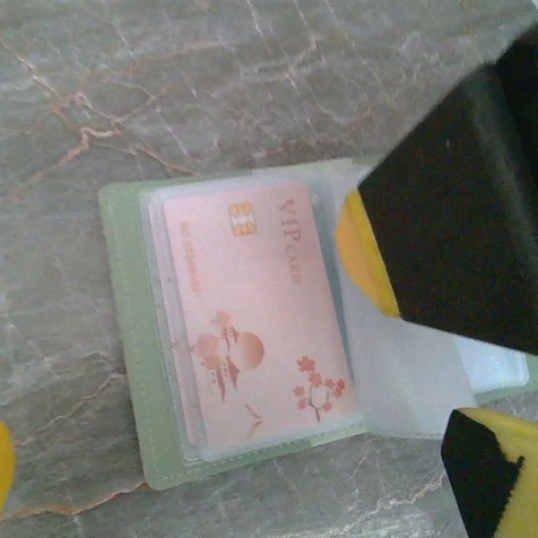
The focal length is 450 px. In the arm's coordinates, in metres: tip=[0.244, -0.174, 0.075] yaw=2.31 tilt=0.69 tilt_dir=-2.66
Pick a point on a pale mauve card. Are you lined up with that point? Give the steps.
Pale mauve card: at (266, 354)
Where the gripper would land if lowered straight down: (193, 407)
Error right in the picture ≈ 0.025 m
Error up in the picture ≈ 0.018 m
Picture right, in the arm's axes = (cos(yaw), sin(yaw)) = (cos(2.31), sin(2.31)) = (-0.674, 0.739)
Picture up, in the arm's axes = (-sin(yaw), cos(yaw)) = (-0.739, -0.674)
Move = error right · picture right + error up · picture up = 0.025 · (-0.674, 0.739) + 0.018 · (-0.739, -0.674) = (-0.030, 0.006) m
Target = tip + move = (0.244, -0.174) + (-0.030, 0.006) = (0.214, -0.168) m
Distance to move = √((-0.030)² + 0.006²) = 0.031 m
Lined up (within 0.02 m)? 0.031 ≥ 0.02, so no
